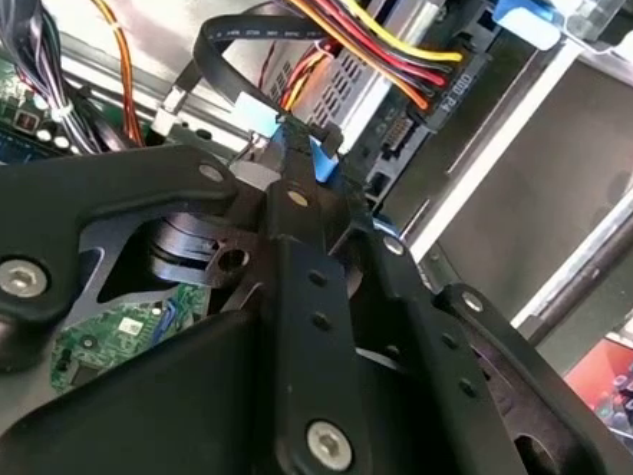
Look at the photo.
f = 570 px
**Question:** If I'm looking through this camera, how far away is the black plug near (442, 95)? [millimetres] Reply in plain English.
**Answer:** It's 152 mm away.

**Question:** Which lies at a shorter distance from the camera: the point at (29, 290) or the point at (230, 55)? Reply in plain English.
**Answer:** Should be the point at (29, 290).

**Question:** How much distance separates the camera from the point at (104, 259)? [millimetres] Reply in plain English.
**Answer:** It's roughly 92 mm from the lens.

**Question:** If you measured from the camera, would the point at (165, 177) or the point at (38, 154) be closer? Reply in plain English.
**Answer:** The nearer one is the point at (165, 177).

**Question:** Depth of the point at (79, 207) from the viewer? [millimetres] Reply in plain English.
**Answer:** I'd estimate 82 mm.

